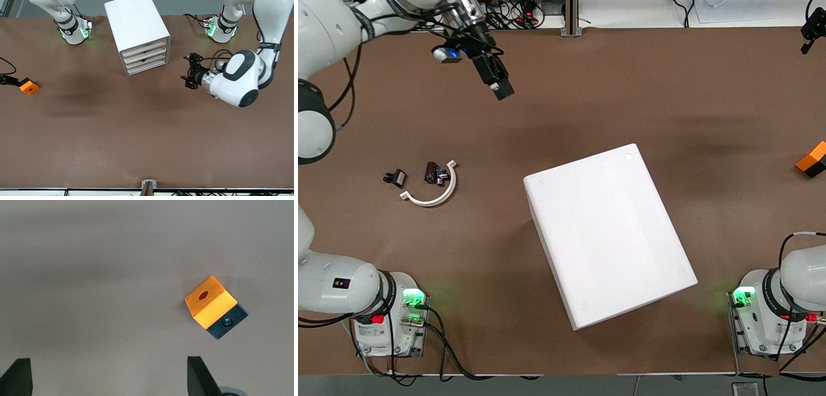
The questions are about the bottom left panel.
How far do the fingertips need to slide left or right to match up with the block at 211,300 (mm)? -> right 153 mm
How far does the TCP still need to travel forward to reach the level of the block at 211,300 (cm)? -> about 27.3 cm
